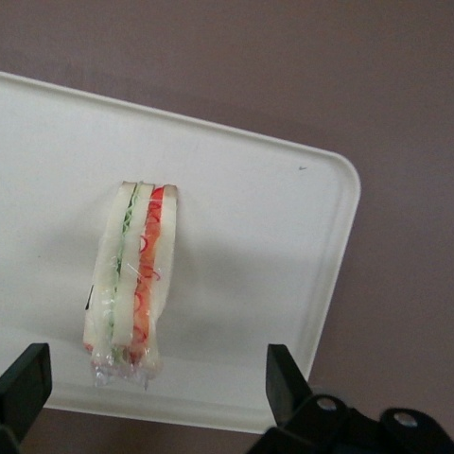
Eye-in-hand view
If the sandwich were slid sideways to the nearer side edge of the photo, which edge would it reach, left or right? Left.
If I poke the sandwich on its right side, will it slide toward the centre of the photo? No.
